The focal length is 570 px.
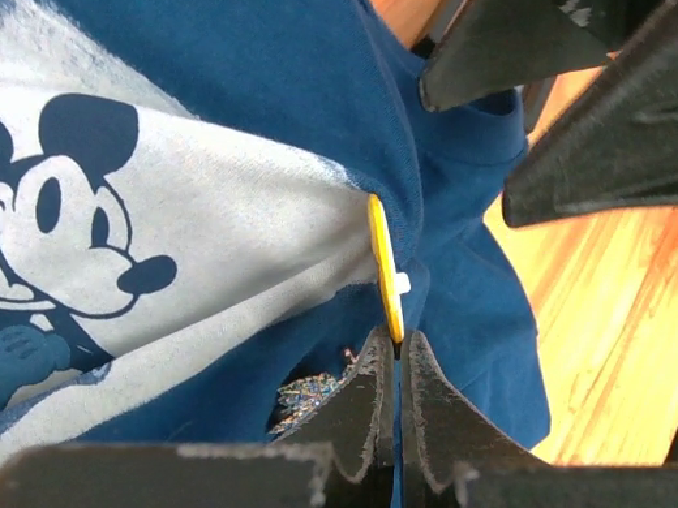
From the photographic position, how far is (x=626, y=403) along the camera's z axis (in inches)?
11.33

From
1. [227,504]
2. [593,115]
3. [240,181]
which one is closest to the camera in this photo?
[227,504]

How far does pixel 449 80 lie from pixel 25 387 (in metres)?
0.16

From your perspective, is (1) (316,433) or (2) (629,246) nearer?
(1) (316,433)

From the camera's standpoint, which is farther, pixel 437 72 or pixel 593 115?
pixel 437 72

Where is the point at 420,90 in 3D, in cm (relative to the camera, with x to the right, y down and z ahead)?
(2.7, -5.4, 18.6)

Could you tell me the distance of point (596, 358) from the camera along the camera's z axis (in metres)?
0.28

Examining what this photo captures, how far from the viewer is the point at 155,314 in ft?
0.59

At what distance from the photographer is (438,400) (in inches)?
3.70

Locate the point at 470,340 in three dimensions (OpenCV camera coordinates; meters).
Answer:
(0.055, 0.036, 0.229)

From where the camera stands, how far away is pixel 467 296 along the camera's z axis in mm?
235

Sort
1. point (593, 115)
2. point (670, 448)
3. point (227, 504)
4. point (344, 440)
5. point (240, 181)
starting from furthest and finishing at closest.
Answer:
point (670, 448)
point (240, 181)
point (593, 115)
point (344, 440)
point (227, 504)

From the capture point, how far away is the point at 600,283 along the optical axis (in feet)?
0.97

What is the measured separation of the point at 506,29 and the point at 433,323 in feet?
0.37

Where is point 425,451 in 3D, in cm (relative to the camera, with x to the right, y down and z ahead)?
(1.1, 2.6, 7.2)

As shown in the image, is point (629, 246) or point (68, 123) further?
point (629, 246)

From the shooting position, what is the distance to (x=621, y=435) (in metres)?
0.28

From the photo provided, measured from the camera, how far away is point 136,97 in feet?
0.58

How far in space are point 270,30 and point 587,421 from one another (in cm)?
23.8

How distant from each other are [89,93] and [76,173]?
2.5 centimetres

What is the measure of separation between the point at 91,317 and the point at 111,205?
0.112 feet

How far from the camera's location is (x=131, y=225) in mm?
175

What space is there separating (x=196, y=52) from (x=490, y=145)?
105 mm
